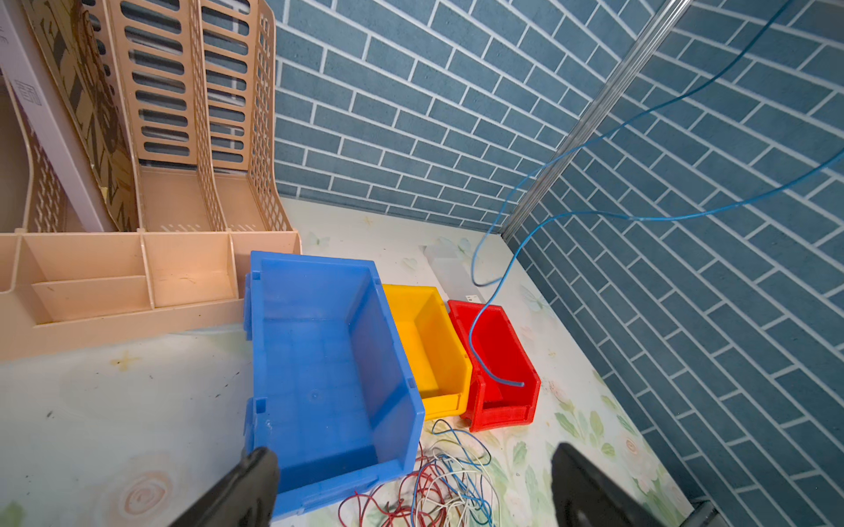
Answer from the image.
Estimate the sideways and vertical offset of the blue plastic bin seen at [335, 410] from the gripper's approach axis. Shift 0.084 metres to the left and 0.174 metres down.
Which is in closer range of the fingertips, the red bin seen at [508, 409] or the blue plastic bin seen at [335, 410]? the blue plastic bin
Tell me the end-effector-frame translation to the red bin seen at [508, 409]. The fingertips will meet the red bin seen at [508, 409] after a gripper-frame move of 0.139 metres to the right, 0.260 metres down and 0.243 metres forward.
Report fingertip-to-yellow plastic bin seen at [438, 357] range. Something like 0.367 metres.
